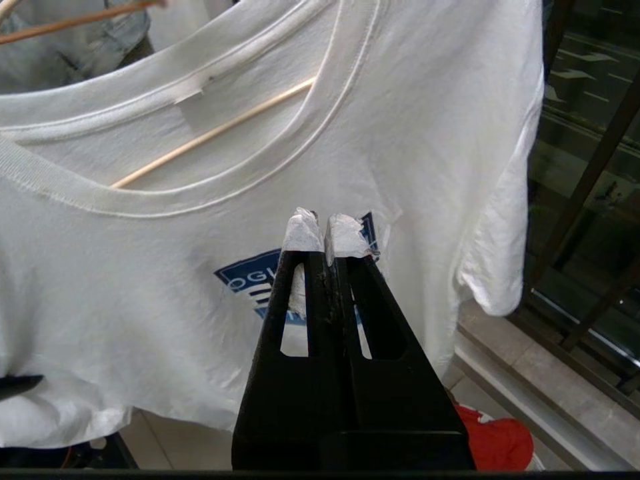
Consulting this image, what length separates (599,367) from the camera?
950 mm

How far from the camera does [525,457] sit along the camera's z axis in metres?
0.82

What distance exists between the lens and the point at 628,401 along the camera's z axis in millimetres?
911

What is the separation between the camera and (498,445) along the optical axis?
2.682ft

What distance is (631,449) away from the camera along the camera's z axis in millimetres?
881

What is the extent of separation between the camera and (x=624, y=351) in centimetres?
90.7
